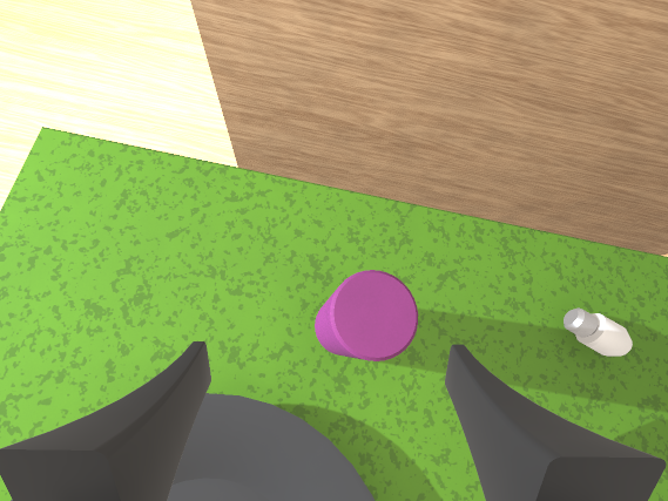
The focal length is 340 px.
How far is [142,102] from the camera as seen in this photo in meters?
0.990

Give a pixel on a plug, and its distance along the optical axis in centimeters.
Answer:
(598,332), 21.3 centimeters

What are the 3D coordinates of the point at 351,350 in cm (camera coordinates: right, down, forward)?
(0.7, 3.7, 12.7)

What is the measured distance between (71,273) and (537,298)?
299mm

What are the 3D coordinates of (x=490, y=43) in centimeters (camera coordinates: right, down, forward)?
(18.7, -24.7, 40.5)

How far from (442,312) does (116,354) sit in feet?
0.649

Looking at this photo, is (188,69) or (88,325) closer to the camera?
(88,325)

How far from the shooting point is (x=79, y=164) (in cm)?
21.8

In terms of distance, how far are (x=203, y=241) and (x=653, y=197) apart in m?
0.818

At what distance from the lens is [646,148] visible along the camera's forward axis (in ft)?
1.736

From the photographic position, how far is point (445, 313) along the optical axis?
222mm

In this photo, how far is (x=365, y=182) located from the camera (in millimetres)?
770

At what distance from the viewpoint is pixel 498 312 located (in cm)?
22.7

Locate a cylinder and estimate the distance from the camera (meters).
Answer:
[368, 317], 0.130 meters

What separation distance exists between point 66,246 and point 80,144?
0.071 meters

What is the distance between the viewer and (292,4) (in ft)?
1.298

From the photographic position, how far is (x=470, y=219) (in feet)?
0.798
